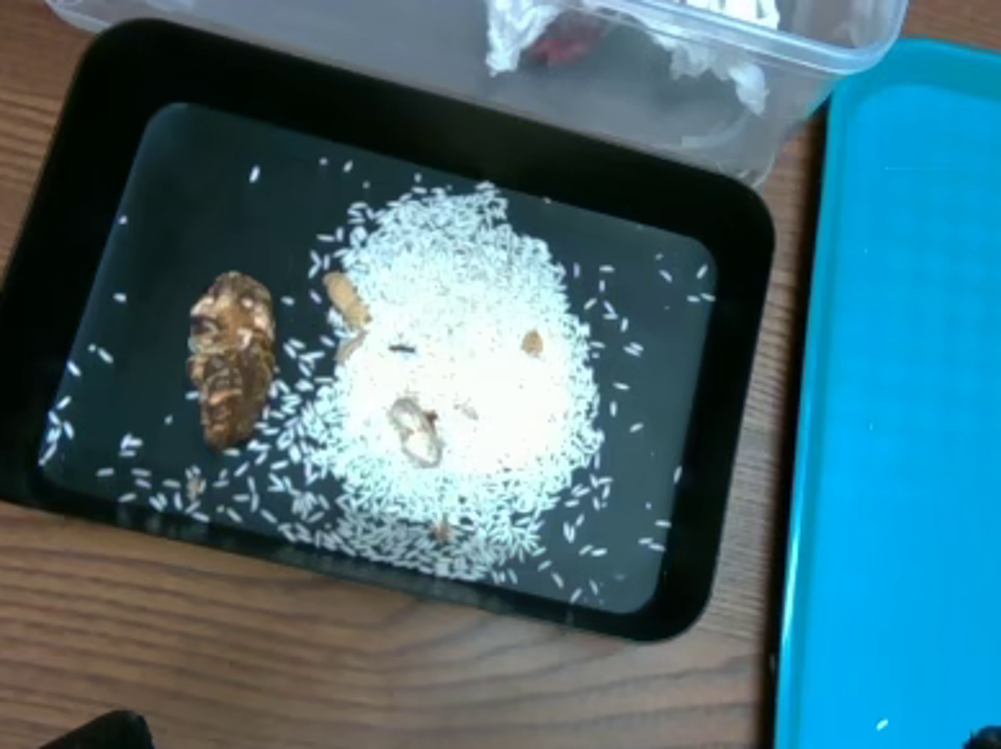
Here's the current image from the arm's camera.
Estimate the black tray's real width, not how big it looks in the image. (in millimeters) 190 millimetres.
